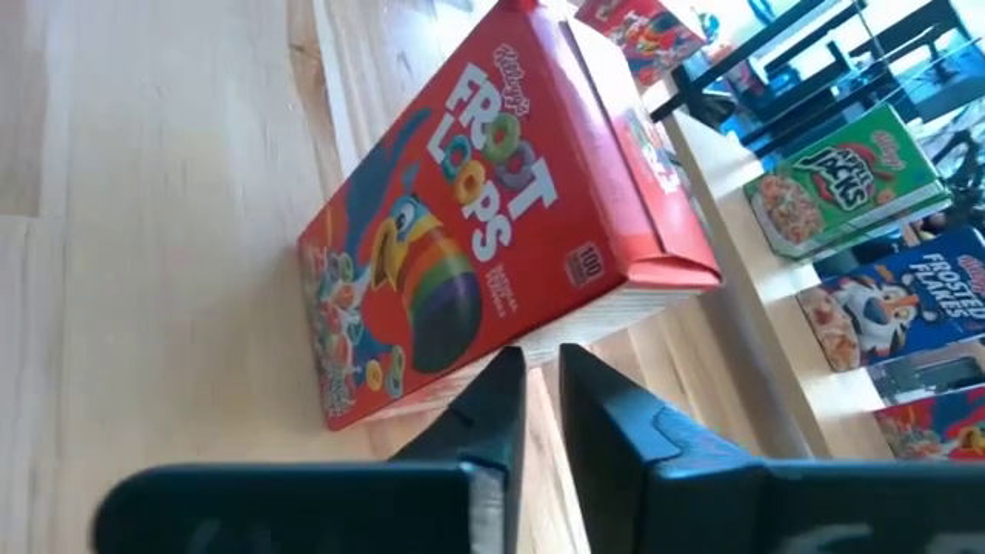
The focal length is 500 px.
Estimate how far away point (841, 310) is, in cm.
39.9
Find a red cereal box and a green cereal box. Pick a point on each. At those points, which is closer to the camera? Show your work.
Red cereal box: pixel (651, 25), depth ≈ 47.2 cm
Green cereal box: pixel (859, 176), depth ≈ 38.7 cm
Compare the depths: 38.7 < 47.2
Closer: green cereal box
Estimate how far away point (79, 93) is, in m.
0.155
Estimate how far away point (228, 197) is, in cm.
17.3
